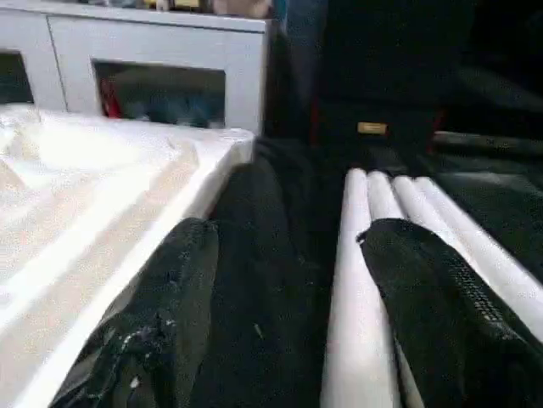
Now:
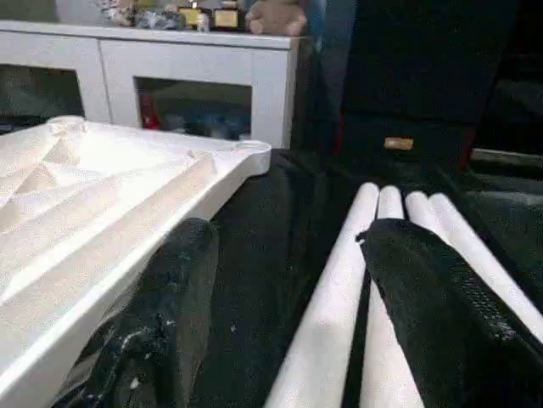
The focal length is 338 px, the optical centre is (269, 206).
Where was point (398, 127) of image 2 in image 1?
[372, 111]
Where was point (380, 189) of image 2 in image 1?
[367, 174]
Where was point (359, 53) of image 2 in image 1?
[333, 37]
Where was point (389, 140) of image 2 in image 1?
[365, 125]
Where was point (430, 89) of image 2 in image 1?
[402, 74]
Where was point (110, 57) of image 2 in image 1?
[62, 37]
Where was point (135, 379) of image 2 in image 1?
on the gripper
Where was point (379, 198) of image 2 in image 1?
[368, 183]
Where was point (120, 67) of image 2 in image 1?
[75, 48]
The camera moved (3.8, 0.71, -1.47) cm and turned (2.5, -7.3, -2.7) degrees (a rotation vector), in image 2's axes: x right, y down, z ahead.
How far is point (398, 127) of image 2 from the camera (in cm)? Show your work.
Same point in image 1: (372, 111)
Lens distortion: small
With the camera's turn undone = (372, 111) rotated by (-2.5, 7.3, 2.7) degrees = (424, 129)
Parallax in x = 424 - 398 = 26 px
Pixels from centre = 424 - 269 = 155 px
Depth = (focal length * move right - pixels from centre * move ahead) / parallax = (338 * 3.8 - 155 * (-1.47)) / 26 = (1284.4 - (-227.85)) / 26 = 1512.25 / 26 = 58.2 cm
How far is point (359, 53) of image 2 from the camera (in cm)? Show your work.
Same point in image 1: (333, 37)
Lens distortion: small
With the camera's turn undone = (333, 37) rotated by (-2.5, 7.3, 2.7) degrees = (385, 54)
Parallax in x = 385 - 359 = 26 px
Pixels from centre = 385 - 269 = 116 px
Depth = (focal length * move right - pixels from centre * move ahead) / parallax = (338 * 3.8 - 116 * (-1.47)) / 26 = (1284.4 - (-170.52)) / 26 = 1454.92 / 26 = 56.0 cm
